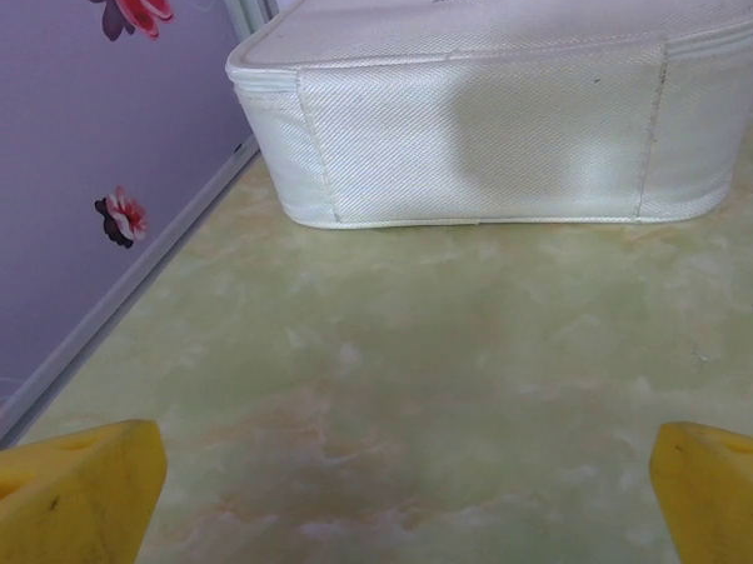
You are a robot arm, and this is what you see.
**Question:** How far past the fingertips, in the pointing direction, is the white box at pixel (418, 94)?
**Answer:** 6.2 in

